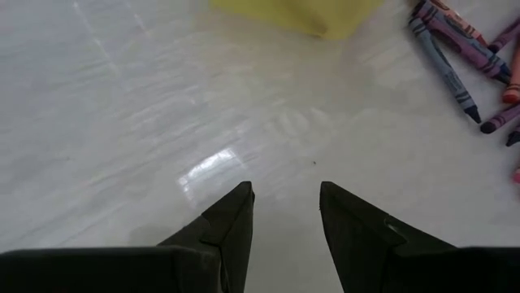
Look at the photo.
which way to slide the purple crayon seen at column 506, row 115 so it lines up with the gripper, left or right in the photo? left
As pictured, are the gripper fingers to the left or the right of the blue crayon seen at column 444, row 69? left
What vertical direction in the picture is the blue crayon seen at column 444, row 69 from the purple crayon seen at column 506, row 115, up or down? up
